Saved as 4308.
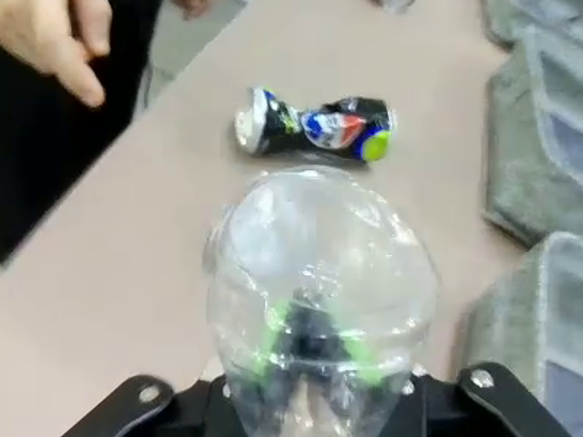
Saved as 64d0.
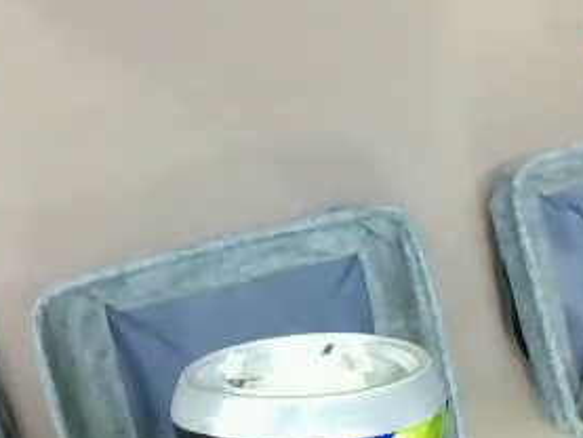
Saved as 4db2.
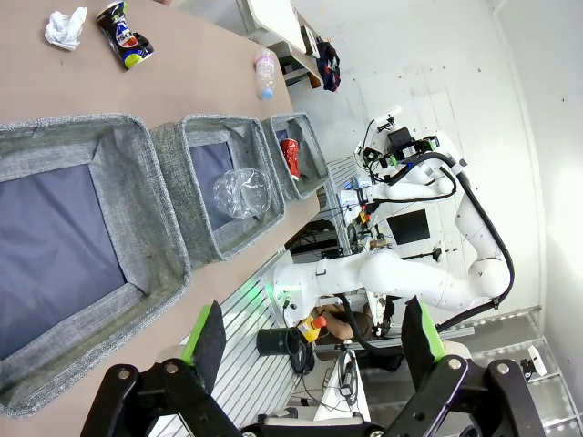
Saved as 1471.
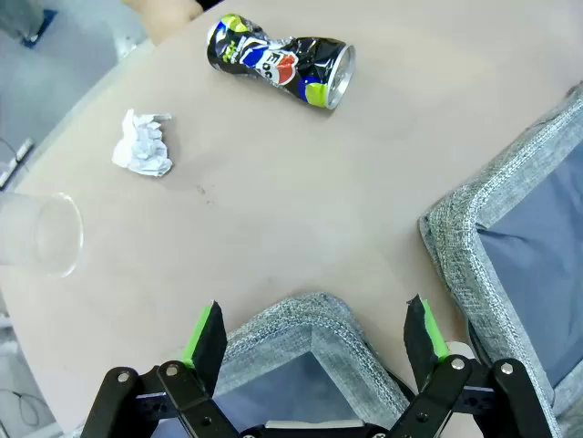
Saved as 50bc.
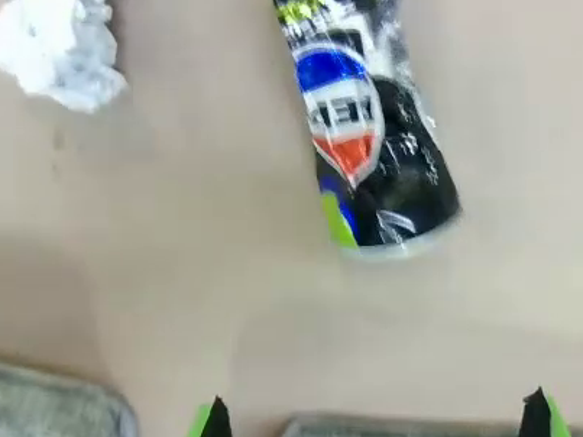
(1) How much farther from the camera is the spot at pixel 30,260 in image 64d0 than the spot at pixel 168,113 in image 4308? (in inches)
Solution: 7.9 in
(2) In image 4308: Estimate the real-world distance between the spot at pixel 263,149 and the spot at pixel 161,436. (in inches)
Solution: approx. 11.6 in
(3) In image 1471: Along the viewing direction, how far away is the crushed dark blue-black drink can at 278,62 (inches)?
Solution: approx. 8.7 in
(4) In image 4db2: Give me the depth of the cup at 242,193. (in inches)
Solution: approx. 25.9 in
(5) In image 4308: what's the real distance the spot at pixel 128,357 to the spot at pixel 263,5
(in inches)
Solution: approx. 16.2 in
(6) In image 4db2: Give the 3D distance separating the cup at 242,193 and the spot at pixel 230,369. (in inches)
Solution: approx. 17.4 in
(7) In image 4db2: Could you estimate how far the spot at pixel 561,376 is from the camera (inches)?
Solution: approx. 86.0 in
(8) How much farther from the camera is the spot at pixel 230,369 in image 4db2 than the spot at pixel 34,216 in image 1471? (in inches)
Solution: 18.3 in
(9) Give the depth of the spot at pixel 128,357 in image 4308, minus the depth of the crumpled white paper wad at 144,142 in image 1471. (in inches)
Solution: 1.5 in
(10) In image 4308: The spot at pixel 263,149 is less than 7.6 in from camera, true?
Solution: nope
